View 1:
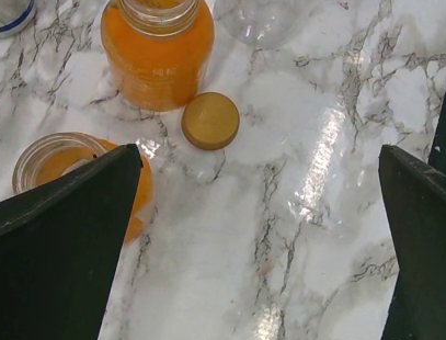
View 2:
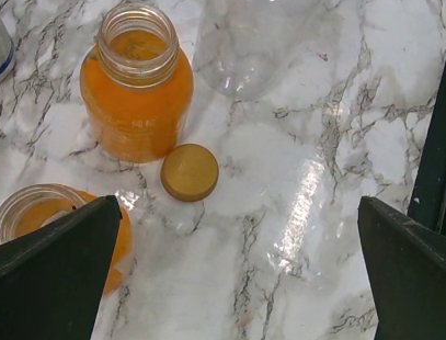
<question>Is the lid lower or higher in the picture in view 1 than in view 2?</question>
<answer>Higher</answer>
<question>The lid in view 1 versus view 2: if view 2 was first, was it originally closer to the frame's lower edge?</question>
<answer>Yes</answer>
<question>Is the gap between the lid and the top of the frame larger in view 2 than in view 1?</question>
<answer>Yes</answer>
